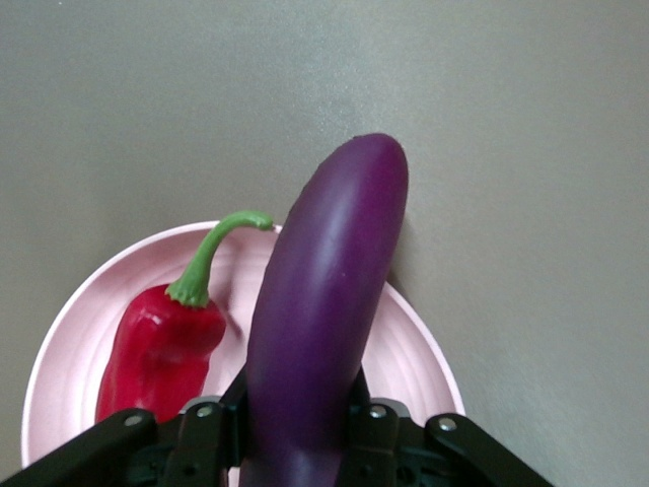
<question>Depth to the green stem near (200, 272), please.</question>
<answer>Roughly 16.2 centimetres from the viewpoint.</answer>
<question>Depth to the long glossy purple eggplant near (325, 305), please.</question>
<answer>Roughly 10.7 centimetres from the viewpoint.</answer>
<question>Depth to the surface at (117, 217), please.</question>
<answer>Roughly 20.6 centimetres from the viewpoint.</answer>
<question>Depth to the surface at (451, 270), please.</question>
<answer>Roughly 18.1 centimetres from the viewpoint.</answer>
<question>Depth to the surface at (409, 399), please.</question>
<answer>Roughly 17.4 centimetres from the viewpoint.</answer>
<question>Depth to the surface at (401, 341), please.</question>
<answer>Roughly 17.1 centimetres from the viewpoint.</answer>
